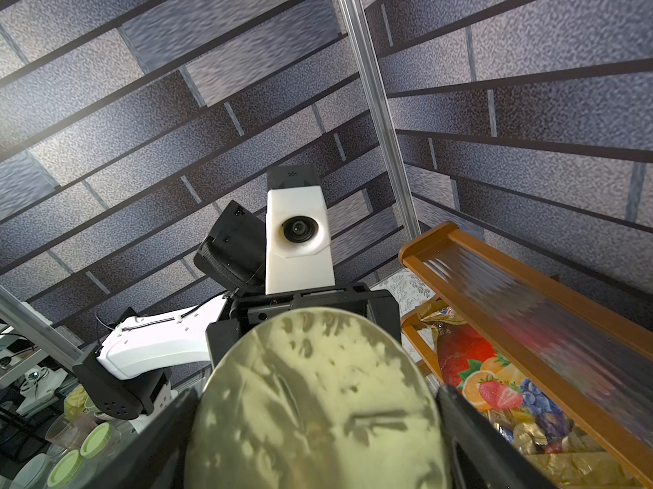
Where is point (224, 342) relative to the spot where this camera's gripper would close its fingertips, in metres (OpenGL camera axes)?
(-0.055, -0.001, -0.059)

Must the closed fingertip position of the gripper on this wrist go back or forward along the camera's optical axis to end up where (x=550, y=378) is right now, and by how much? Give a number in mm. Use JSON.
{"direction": "forward", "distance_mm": 164}

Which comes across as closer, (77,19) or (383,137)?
(77,19)

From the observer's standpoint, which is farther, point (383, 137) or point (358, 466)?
point (383, 137)

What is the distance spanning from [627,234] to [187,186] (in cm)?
78.5

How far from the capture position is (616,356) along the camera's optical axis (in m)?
0.256

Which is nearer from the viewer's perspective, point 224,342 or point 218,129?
point 224,342

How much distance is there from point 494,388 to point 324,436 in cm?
35.7

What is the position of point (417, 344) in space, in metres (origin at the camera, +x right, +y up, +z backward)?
(0.158, -0.163, -0.486)

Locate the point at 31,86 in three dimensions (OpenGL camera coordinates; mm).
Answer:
(-568, 283, -502)

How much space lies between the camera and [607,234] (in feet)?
1.252

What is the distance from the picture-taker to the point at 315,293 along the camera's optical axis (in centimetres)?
17.9

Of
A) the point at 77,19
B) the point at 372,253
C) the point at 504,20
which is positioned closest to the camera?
the point at 504,20

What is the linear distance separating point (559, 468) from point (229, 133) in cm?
74.3

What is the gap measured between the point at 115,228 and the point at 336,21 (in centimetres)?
69.0

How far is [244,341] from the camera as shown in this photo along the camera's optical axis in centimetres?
8.7

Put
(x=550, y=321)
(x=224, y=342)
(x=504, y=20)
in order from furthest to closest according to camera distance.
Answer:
1. (x=504, y=20)
2. (x=550, y=321)
3. (x=224, y=342)

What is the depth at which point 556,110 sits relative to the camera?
0.365 metres

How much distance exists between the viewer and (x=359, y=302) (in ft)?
0.570

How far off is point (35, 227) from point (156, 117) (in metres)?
0.366

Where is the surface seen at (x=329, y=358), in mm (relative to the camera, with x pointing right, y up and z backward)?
(1, -36, -91)

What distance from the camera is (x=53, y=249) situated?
62.0 centimetres

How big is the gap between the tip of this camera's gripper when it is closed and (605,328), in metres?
0.323

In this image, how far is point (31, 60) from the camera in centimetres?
48.9

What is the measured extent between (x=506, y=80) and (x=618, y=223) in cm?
22.7

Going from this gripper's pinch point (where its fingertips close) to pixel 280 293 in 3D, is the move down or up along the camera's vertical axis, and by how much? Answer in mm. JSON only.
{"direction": "up", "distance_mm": 21}

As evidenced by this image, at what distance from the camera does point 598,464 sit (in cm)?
27.9
